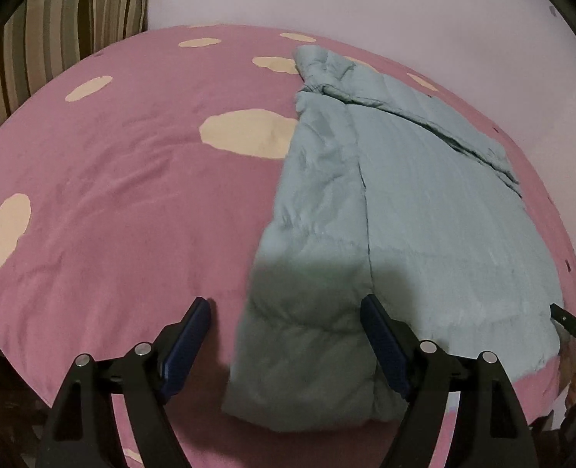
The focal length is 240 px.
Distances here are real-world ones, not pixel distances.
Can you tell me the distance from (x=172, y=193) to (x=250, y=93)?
0.193 metres

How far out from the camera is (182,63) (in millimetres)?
325

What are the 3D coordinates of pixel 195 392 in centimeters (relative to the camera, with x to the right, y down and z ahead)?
(-4.5, 7.7, 8.9)

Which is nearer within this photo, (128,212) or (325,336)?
(325,336)

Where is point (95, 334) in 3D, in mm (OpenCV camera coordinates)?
(-107, 56, 89)

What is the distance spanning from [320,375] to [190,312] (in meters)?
0.066

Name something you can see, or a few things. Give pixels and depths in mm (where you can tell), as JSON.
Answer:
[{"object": "striped cushion", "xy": [64, 31]}, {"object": "bed", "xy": [109, 219], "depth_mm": 134}]

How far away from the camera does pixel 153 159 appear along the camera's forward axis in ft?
0.588

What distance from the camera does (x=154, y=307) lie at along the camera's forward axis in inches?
4.28

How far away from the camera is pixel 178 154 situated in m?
0.187

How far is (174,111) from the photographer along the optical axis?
0.736 ft

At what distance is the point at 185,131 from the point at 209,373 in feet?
0.709

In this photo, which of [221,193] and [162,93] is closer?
[221,193]

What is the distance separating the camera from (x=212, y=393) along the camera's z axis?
0.091m

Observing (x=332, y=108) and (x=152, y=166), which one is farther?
(x=332, y=108)

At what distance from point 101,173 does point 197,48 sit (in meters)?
0.444

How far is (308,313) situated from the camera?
10.7cm

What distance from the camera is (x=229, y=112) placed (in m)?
0.235
